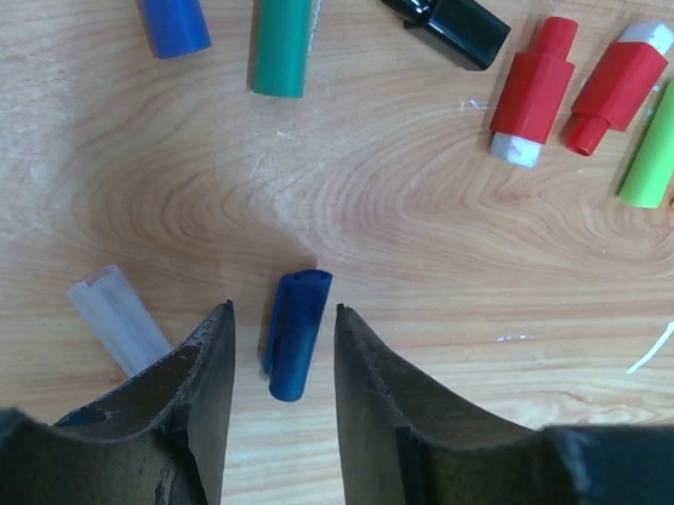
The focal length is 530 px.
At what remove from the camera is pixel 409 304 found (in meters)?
0.176

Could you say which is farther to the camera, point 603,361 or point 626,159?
point 603,361

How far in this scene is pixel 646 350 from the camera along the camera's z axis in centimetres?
23.1

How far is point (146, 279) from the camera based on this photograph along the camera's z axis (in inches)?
5.49

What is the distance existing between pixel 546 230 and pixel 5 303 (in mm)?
169

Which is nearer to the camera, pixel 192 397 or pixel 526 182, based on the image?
pixel 192 397

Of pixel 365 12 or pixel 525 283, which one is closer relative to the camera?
pixel 365 12

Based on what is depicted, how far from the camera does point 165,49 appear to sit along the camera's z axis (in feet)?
0.382

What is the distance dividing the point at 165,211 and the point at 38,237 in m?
0.032

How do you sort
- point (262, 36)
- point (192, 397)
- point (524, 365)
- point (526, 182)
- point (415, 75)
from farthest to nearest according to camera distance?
point (524, 365)
point (526, 182)
point (415, 75)
point (262, 36)
point (192, 397)

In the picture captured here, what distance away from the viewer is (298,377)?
158 millimetres

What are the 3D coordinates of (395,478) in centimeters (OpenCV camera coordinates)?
(0.7, 2.8, 6.4)

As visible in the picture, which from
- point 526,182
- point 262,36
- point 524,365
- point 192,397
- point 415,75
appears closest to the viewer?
point 192,397

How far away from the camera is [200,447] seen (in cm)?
7.9

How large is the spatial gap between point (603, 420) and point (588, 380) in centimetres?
2.7

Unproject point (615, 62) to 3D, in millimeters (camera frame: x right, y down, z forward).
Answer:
(83, -57, 164)

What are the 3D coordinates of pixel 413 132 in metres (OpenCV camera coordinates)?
(0.022, -0.035, 0.155)

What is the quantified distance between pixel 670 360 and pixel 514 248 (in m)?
0.112

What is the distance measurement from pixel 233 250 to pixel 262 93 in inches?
1.71

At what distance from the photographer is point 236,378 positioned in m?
0.161

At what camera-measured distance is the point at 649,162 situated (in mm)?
182

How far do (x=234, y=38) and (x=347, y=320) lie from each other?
7.5cm

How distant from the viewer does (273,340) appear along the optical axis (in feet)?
0.510
